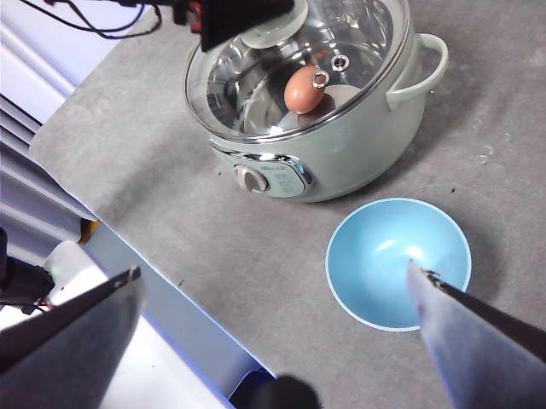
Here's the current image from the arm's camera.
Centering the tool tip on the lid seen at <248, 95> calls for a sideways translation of 4cm left.
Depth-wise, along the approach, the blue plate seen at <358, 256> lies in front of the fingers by 22cm.
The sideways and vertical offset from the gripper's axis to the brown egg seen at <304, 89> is 3cm right and 4cm up.
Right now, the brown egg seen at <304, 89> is 33cm from the gripper tips.
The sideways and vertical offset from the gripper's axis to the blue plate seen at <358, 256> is 8cm right and 11cm down.
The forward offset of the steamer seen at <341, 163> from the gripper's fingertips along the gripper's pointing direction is 24cm.
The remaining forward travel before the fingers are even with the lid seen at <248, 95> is 40cm.
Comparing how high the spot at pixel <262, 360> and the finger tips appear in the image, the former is lower.
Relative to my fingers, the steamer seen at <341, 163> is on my right.
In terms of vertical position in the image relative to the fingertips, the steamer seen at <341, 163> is further up.
